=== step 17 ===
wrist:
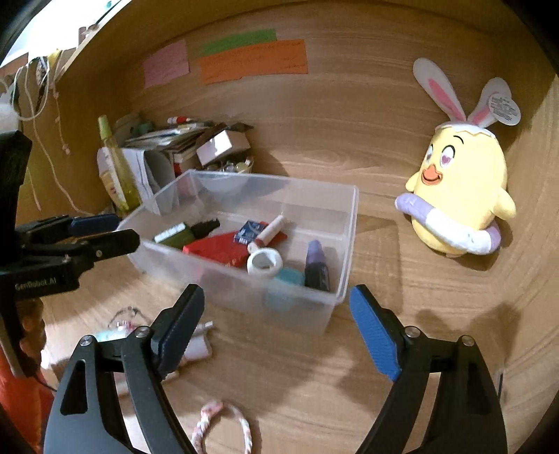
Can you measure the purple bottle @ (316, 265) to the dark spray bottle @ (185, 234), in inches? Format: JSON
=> {"answer_in": 6.3}
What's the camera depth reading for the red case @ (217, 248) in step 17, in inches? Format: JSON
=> {"answer_in": 9.7}
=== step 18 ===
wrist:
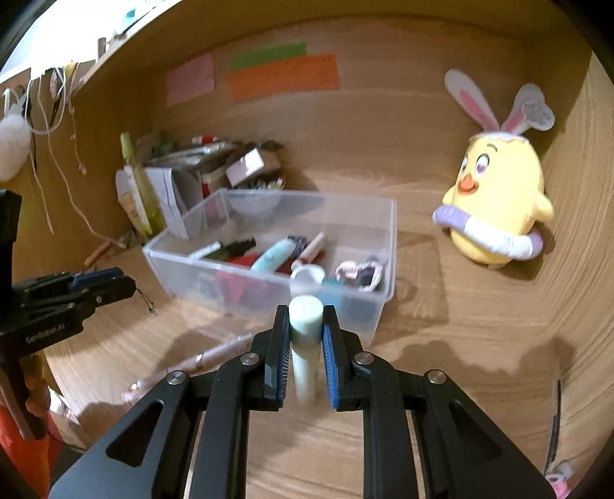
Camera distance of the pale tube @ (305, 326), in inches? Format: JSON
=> {"answer_in": 4.1}
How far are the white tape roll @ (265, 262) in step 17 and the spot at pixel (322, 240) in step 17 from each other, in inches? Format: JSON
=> {"answer_in": 3.7}
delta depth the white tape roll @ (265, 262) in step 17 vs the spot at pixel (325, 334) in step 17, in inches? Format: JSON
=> {"answer_in": 1.9}
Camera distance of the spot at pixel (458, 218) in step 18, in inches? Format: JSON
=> {"answer_in": 8.8}
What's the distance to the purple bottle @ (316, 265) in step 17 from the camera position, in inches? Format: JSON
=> {"answer_in": 8.5}
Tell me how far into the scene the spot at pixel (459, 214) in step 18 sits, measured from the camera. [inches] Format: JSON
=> {"answer_in": 8.9}
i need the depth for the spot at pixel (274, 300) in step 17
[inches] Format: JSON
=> {"answer_in": 6.4}
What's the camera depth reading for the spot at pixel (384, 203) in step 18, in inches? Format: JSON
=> {"answer_in": 10.6}
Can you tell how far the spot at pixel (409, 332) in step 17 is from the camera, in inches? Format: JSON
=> {"answer_in": 2.6}
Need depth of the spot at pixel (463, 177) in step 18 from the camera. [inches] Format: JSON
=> {"answer_in": 9.5}
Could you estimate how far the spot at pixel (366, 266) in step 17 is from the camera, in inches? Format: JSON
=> {"answer_in": 9.6}
